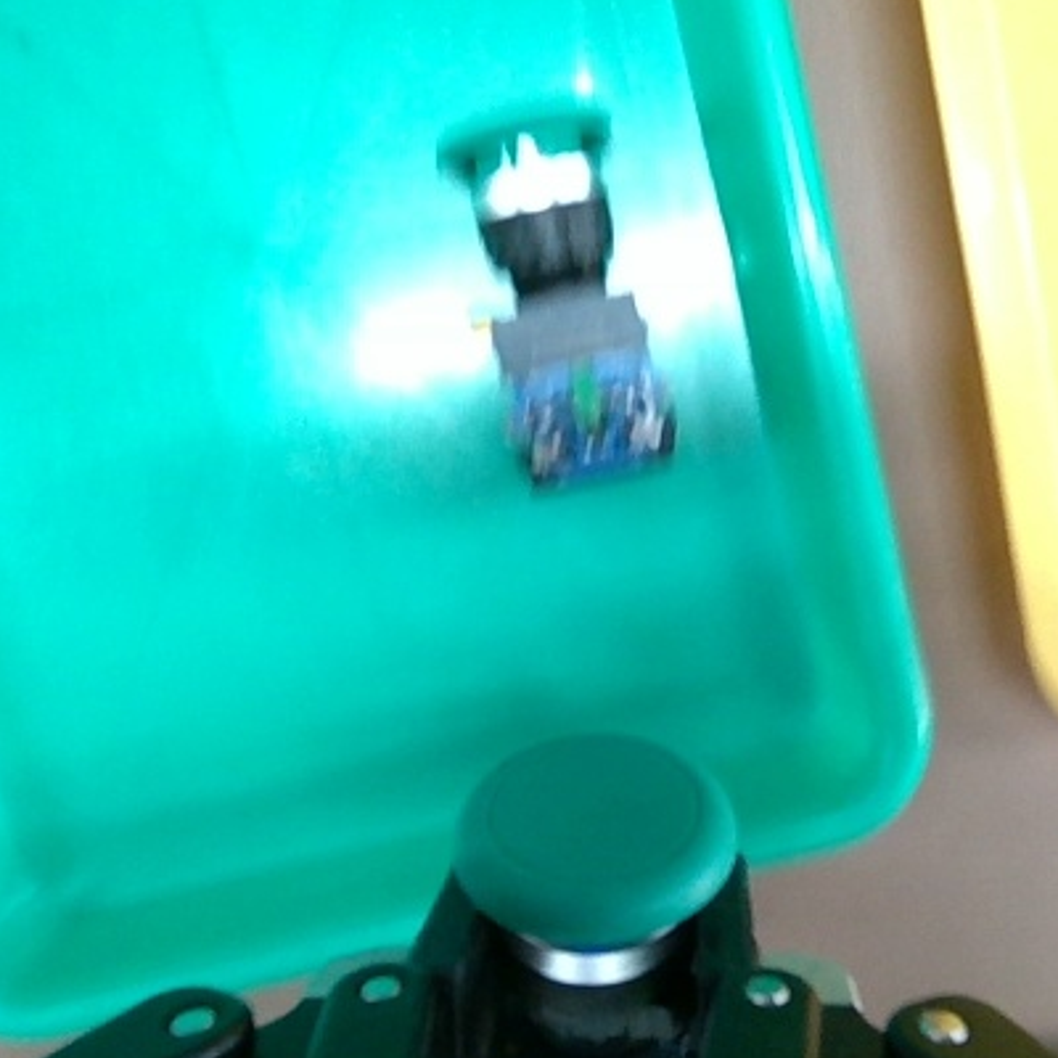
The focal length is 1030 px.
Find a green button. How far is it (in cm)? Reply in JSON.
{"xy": [599, 842], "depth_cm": 13.7}
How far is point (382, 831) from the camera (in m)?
0.266
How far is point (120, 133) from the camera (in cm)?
23.4
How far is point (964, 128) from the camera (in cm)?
21.8
